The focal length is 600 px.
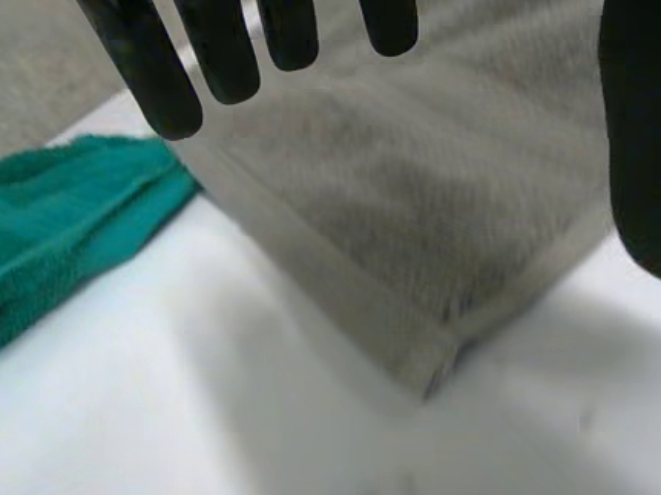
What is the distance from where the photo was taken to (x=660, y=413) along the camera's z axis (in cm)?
11.4

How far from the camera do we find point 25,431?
226 mm

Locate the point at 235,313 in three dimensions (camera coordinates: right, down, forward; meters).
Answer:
(-0.032, 0.023, 0.213)

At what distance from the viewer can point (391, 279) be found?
0.182 meters

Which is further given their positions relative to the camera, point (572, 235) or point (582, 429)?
point (572, 235)

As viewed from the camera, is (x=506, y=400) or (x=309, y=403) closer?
(x=506, y=400)

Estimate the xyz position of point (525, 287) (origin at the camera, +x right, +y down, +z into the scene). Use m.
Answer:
(0.050, 0.010, 0.153)

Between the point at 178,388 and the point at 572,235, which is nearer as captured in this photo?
the point at 572,235

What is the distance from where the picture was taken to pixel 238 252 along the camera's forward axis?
0.242 m

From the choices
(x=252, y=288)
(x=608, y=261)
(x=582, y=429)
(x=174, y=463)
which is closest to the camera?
(x=582, y=429)

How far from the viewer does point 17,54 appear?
0.571 m

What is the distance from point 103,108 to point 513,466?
57.2 cm

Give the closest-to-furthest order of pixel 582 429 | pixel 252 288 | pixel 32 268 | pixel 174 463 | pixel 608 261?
1. pixel 582 429
2. pixel 608 261
3. pixel 174 463
4. pixel 252 288
5. pixel 32 268

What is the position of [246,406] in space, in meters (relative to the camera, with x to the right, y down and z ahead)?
(-0.024, 0.045, 0.176)

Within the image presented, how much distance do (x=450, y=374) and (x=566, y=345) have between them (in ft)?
0.093

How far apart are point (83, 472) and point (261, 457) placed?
67mm

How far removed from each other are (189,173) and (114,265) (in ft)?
0.195

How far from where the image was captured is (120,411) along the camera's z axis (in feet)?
0.674

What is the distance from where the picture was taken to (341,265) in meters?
0.200

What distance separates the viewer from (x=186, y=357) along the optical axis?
208 mm

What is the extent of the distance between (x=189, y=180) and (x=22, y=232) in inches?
3.02

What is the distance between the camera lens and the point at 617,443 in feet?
0.373

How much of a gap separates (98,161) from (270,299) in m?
0.185
